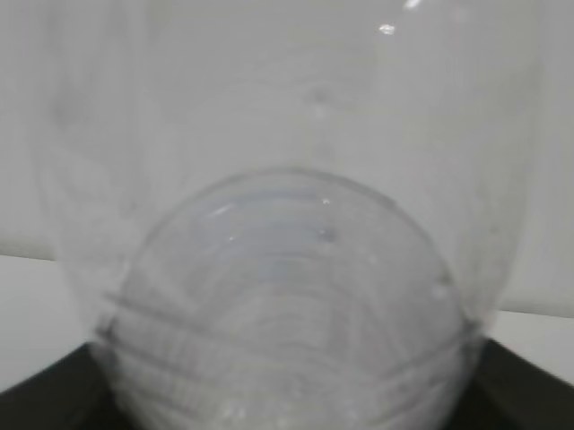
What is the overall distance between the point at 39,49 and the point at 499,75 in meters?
0.305

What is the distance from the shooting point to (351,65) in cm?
28.8

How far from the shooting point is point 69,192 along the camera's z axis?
372 mm

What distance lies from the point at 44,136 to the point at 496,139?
0.335 m

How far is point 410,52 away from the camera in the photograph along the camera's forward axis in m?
0.278

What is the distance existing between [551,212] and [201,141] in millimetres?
267

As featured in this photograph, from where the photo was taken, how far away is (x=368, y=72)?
0.947 feet

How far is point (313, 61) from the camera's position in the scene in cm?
28.9

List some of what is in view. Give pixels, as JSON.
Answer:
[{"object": "transparent bottle", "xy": [287, 296]}]

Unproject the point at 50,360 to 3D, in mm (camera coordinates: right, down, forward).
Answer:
(-176, 120, 327)

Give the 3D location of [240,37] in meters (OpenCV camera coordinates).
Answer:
(-0.031, -0.105, 0.286)

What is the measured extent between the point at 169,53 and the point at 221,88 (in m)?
0.040

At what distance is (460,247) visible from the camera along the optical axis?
36.0cm

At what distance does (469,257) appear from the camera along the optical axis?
1.197 feet

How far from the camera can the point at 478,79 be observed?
28.0 cm
